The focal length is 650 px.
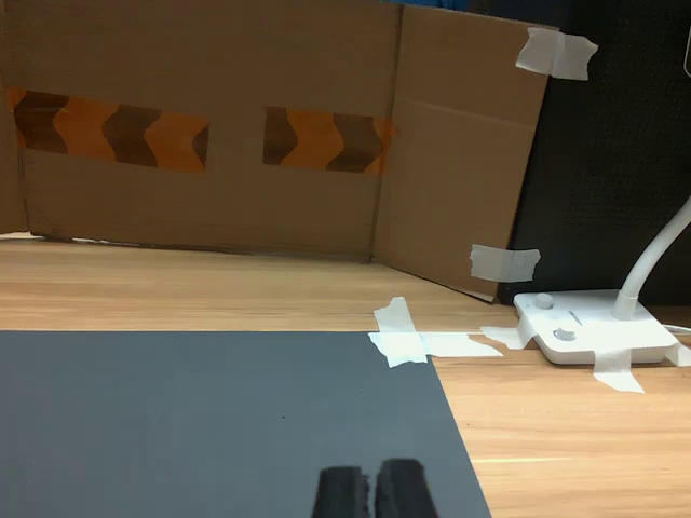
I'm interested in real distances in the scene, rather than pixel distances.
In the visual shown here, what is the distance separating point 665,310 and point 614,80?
0.222 m

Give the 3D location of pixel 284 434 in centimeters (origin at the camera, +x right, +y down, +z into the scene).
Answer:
(-3.9, 10.7, 40.5)

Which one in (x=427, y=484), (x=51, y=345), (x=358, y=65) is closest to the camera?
(x=427, y=484)

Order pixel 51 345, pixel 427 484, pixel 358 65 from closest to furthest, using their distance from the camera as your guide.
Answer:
pixel 427 484 < pixel 51 345 < pixel 358 65

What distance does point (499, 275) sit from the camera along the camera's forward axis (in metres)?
0.551

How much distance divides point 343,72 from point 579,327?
0.274 metres

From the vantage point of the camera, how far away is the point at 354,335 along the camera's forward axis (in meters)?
0.504

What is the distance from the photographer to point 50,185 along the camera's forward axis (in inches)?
22.17

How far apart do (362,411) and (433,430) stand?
4.7 centimetres

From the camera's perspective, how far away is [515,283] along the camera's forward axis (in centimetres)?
55.5

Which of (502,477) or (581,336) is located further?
(581,336)

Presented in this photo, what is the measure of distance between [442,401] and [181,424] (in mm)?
171

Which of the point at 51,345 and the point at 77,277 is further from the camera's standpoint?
the point at 77,277

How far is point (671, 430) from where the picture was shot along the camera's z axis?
44.4 centimetres

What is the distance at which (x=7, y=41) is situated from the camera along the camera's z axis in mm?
507

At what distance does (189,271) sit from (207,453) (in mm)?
213

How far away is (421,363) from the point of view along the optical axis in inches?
18.94

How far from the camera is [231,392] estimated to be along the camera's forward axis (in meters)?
0.433

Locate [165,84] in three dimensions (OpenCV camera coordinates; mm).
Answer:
(-145, -140, 527)

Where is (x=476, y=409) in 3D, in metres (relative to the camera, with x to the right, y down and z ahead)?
(0.087, 0.101, 0.445)

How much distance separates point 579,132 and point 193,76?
0.302 m

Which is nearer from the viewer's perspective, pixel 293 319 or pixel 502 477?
pixel 502 477

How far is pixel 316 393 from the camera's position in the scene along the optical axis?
1.447 ft
